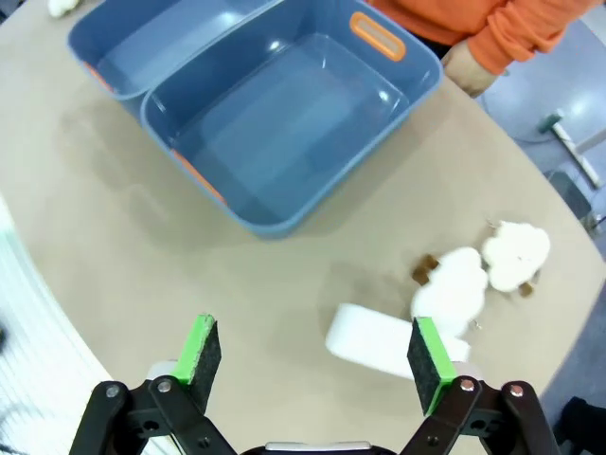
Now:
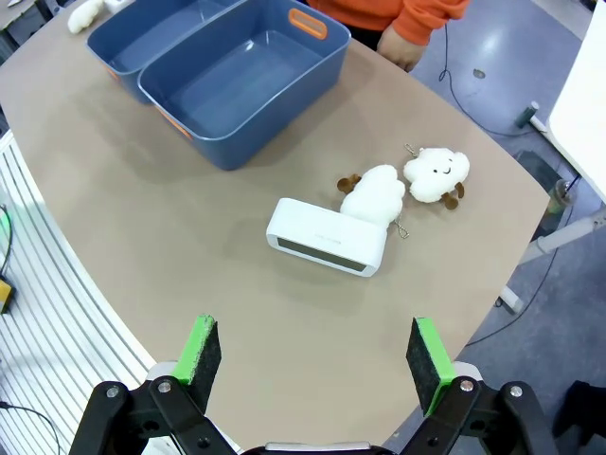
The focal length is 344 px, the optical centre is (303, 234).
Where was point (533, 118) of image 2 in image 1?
[556, 126]
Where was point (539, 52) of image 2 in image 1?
[564, 53]
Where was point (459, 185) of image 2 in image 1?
[537, 270]
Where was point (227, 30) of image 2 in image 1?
[267, 34]
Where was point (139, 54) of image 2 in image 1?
[142, 53]
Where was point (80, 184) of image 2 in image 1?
[70, 238]
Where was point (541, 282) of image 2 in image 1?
hidden
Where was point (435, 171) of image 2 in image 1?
[519, 258]
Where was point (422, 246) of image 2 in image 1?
[491, 339]
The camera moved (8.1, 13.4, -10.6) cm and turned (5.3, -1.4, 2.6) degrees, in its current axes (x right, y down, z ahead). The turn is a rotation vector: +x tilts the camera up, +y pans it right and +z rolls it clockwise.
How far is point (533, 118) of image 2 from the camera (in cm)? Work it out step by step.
Match in image 1: (556, 126)
Lens distortion: too large to triangulate
Depth by eye ≈ 152.8 cm
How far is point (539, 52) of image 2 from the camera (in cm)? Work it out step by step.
Match in image 1: (564, 53)
Lens distortion: too large to triangulate
Depth by eye ≈ 178.0 cm
